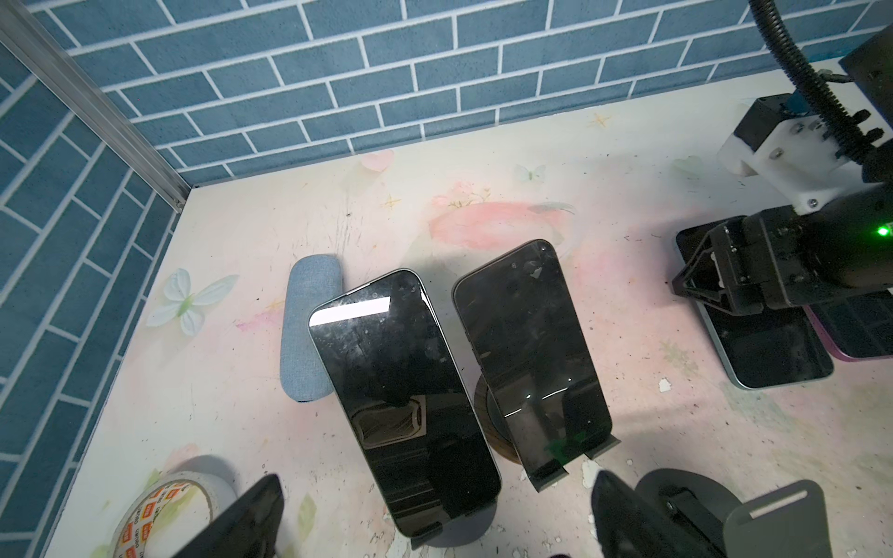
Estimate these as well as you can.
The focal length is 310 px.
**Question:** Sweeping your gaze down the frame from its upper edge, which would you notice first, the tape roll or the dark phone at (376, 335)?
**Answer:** The dark phone.

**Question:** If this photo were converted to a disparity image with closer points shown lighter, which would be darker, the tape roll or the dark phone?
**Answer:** The tape roll.

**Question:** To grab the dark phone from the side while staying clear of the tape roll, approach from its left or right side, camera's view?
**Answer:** Right.

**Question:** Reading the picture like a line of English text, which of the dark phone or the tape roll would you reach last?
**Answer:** The dark phone.

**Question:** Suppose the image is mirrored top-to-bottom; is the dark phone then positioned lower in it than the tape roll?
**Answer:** Yes.

